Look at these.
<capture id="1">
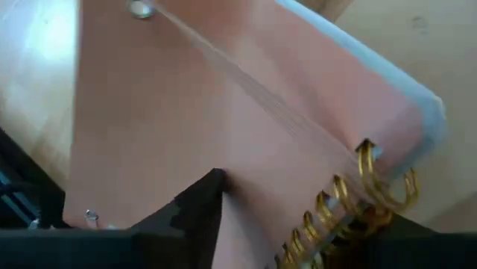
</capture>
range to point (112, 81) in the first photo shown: 13 centimetres.
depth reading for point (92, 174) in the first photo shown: 15 centimetres.
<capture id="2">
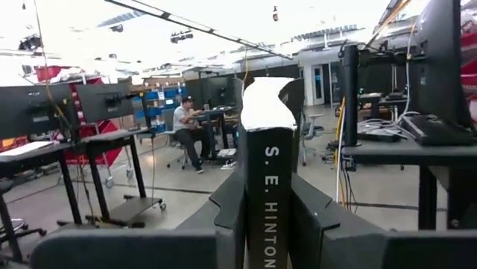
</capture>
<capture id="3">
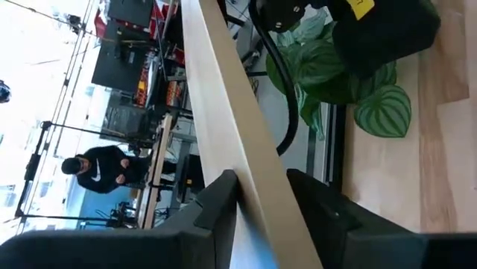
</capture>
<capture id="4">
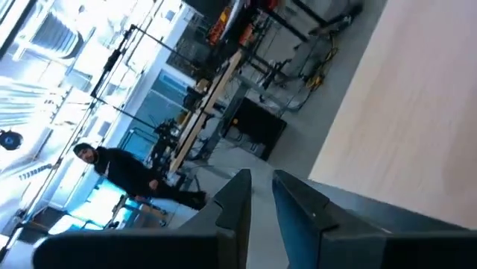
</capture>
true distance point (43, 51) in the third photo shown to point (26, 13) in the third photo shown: 50 centimetres.
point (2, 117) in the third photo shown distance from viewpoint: 328 centimetres.
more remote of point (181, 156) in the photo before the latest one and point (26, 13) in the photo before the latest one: Point (26, 13) in the photo before the latest one.
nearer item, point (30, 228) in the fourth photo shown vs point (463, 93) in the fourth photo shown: Point (463, 93) in the fourth photo shown.
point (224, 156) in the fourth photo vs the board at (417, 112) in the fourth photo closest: The board at (417, 112) in the fourth photo.
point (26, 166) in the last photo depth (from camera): 378 centimetres.
